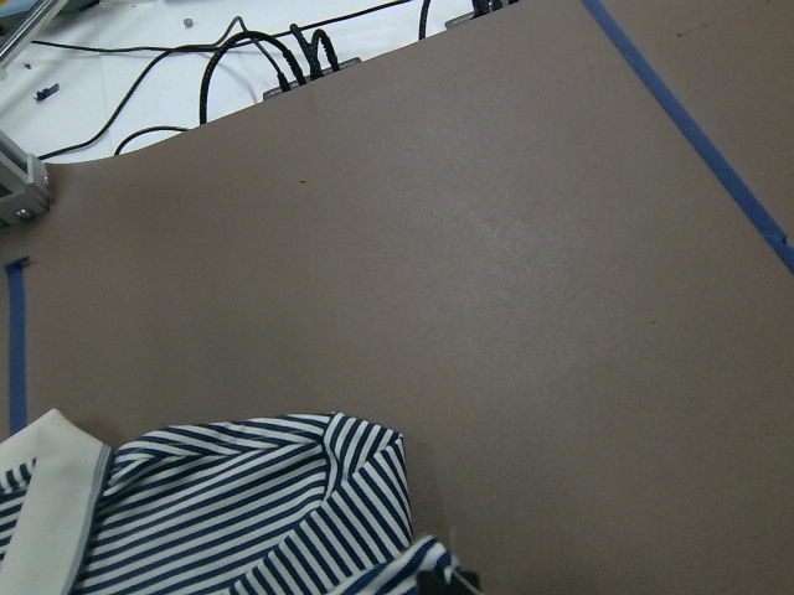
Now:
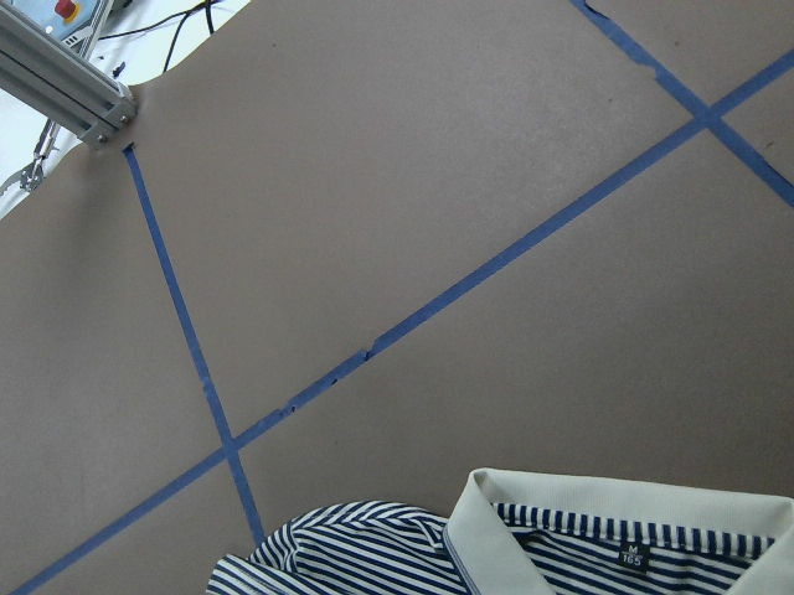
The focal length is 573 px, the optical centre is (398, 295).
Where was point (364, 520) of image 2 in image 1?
out of view
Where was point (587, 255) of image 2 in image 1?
out of view
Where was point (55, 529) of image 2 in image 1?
out of view
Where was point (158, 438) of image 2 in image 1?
out of view
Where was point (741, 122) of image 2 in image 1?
out of view
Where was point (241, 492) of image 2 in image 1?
out of view
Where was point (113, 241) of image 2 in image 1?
out of view
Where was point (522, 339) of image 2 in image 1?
out of view
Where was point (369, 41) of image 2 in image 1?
[460, 238]
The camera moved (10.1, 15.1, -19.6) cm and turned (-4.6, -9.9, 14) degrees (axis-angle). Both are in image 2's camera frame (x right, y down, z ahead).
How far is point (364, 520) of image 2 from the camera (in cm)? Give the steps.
Same point in image 1: out of view, so can't triangulate
Estimated depth ≈ 35.9 cm
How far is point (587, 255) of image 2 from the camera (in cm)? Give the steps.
Same point in image 1: out of view, so can't triangulate
Estimated depth ≈ 36.1 cm
